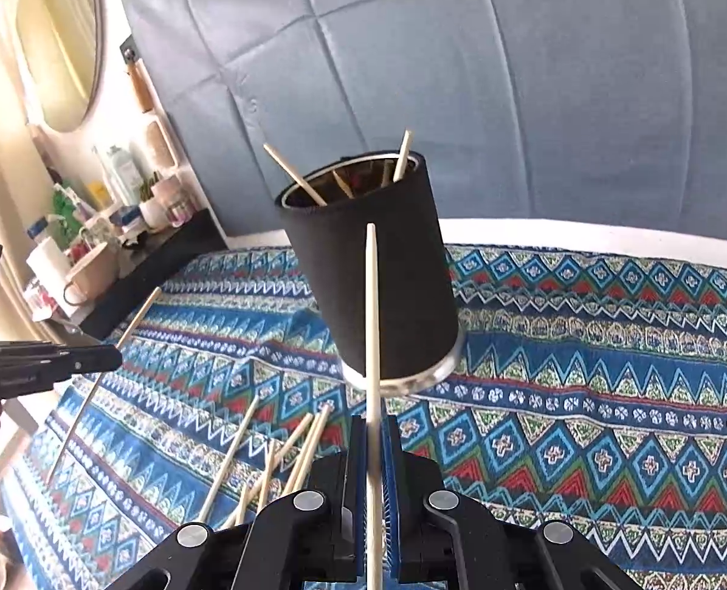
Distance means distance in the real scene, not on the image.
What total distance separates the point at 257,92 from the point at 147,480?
0.52 m

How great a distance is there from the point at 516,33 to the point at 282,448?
461 millimetres

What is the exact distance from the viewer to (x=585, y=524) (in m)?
0.17

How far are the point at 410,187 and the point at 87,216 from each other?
3.381ft

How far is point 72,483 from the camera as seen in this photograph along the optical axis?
0.30 meters

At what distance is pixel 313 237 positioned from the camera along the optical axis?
234 millimetres

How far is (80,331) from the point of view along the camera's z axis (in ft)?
1.63

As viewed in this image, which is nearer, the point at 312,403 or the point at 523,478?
the point at 523,478

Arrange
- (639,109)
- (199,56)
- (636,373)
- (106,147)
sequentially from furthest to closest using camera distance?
(106,147)
(199,56)
(639,109)
(636,373)

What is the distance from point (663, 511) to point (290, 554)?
238 millimetres

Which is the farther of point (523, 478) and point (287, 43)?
point (287, 43)

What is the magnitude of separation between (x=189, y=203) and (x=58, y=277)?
0.31m

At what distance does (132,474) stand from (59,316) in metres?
0.48

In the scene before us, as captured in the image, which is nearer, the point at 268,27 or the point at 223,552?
the point at 223,552

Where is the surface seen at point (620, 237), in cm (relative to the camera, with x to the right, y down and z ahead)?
(31.2, -7.9, 37.6)

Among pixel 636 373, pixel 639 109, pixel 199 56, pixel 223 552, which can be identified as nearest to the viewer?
pixel 223 552

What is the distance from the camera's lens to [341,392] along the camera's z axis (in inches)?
12.43

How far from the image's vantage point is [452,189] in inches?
18.34

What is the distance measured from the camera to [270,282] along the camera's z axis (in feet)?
1.68

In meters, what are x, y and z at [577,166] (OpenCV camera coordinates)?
(0.244, -0.154, 0.364)

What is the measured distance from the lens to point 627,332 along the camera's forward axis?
26.8 cm

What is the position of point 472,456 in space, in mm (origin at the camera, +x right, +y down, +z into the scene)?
(76, 110, 233)

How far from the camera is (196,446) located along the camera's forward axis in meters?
0.31
